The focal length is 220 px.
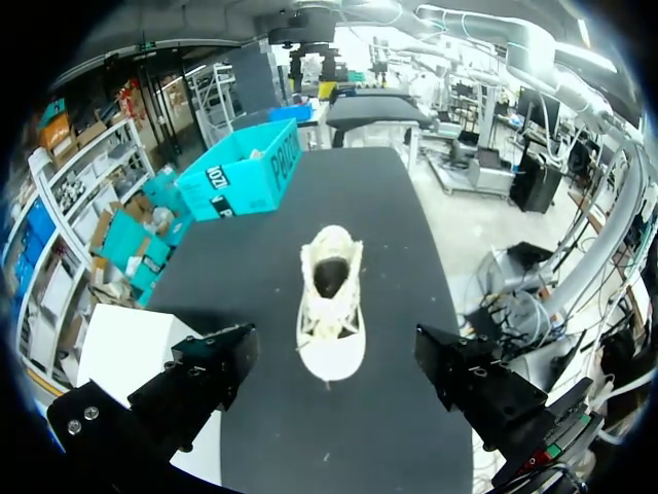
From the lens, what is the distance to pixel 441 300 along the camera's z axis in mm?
342

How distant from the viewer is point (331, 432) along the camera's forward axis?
219 millimetres

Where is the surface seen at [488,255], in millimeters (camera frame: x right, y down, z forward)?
(784, 13, 911)

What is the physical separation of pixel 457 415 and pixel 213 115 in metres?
3.78

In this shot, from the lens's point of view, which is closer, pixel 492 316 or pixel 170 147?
pixel 492 316

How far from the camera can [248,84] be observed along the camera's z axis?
1341 millimetres

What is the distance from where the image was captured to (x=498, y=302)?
0.81 meters

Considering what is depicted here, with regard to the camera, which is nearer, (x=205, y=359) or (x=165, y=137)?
(x=205, y=359)

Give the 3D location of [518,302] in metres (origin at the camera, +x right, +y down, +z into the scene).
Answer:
(0.848, 0.226, 0.720)

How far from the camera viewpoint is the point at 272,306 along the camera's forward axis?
0.36m

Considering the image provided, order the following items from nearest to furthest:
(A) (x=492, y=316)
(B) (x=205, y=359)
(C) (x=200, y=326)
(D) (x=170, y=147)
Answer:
(B) (x=205, y=359)
(C) (x=200, y=326)
(A) (x=492, y=316)
(D) (x=170, y=147)

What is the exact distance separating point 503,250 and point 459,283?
316mm

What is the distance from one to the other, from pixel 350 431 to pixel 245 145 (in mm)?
965

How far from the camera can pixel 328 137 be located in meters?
1.43

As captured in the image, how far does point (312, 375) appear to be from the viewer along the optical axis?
280 mm

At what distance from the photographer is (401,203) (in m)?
0.53

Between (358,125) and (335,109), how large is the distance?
41.1 centimetres

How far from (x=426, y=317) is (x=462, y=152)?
2.28 metres

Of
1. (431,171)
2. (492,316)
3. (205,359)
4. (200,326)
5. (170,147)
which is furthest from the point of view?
(170,147)

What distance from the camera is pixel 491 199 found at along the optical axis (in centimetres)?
171.4

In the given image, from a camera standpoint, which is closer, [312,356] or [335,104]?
[312,356]

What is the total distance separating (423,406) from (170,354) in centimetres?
33.5

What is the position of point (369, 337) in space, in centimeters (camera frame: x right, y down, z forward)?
(5.3, 12.8, 31.3)
